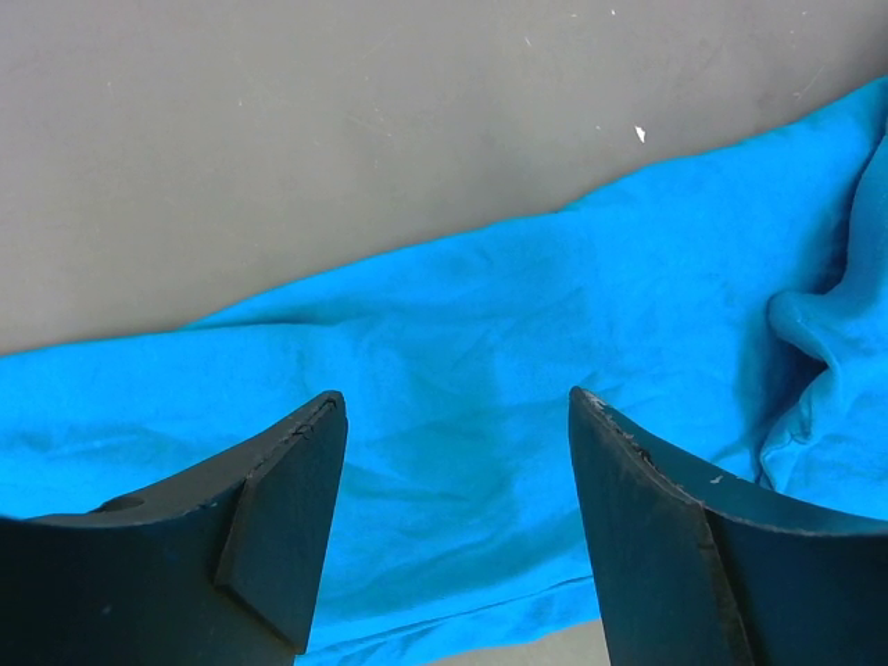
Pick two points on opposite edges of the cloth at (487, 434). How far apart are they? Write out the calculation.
Actual size ≈ 14.9 cm
Edge pixels: (427, 242), (549, 630)
Apparent size = √((549 - 427)² + (630 - 242)²) = 407 px
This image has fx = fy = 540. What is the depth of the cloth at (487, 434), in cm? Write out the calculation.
Distance from the camera = focal length · actual size / apparent size = 540 · 14.9 / 407 = 19.8 cm
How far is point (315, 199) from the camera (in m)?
0.22
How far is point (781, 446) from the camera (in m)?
0.19
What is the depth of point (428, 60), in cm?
21.9
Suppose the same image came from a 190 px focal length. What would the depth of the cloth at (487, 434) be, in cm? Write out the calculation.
Distance from the camera = focal length · actual size / apparent size = 190 · 14.9 / 407 = 7.0 cm
